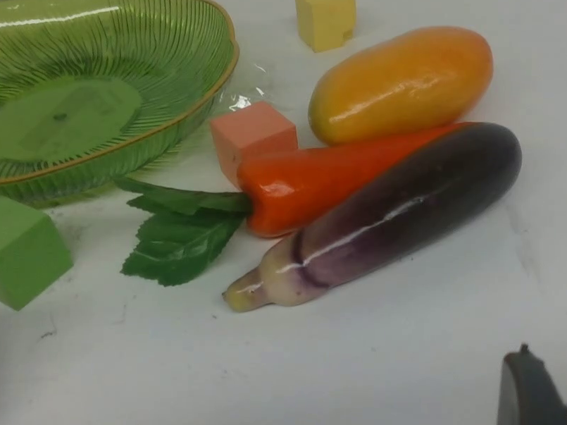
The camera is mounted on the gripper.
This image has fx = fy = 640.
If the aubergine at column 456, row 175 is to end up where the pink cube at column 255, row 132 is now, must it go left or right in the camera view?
left
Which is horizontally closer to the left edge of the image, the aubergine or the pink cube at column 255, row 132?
the pink cube
